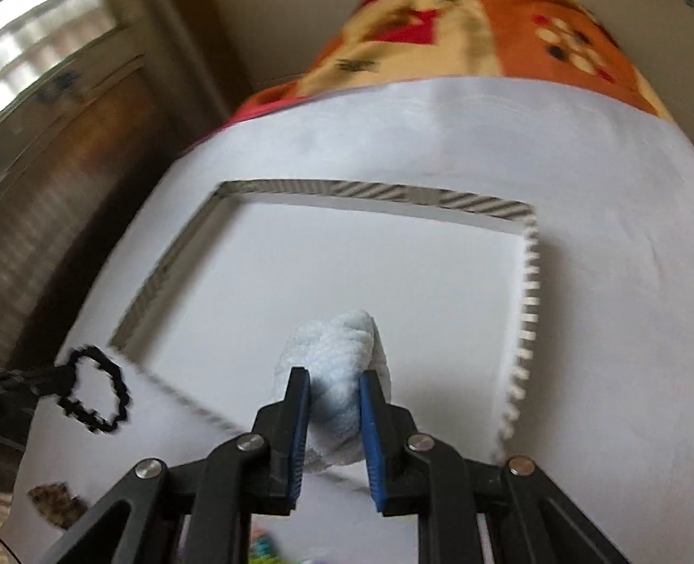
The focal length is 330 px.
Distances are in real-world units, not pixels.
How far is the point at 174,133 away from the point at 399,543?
2.447 feet

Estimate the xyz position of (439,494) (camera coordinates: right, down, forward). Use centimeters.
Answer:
(1.9, 4.3, 5.5)

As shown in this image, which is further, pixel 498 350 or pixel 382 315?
pixel 382 315

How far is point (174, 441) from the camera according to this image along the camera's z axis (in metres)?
0.22

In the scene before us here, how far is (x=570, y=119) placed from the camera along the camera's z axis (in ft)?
0.86

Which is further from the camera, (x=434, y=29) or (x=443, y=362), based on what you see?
(x=434, y=29)

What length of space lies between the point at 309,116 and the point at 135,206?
15.38 inches

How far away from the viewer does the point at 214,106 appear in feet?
2.16

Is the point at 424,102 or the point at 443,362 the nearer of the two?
the point at 443,362

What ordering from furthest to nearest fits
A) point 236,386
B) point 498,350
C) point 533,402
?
point 236,386, point 498,350, point 533,402

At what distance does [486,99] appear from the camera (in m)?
0.29

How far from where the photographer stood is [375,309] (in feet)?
0.82

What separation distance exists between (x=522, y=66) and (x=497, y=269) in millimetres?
265

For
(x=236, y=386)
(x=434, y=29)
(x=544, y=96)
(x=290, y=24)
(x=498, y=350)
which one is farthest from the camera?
(x=290, y=24)

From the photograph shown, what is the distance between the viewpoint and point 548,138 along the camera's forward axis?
26.9cm

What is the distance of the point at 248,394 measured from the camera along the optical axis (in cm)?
23.2

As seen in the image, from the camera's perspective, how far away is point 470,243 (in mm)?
264

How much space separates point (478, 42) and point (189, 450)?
540 millimetres

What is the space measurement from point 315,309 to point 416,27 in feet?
1.32

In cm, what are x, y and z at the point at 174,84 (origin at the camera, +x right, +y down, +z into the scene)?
(-35.6, -42.1, 54.2)

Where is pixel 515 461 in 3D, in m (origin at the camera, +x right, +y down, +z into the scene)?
(0.041, 0.042, 0.063)

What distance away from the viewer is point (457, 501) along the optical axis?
0.05 metres

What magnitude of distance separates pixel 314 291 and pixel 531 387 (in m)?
0.18
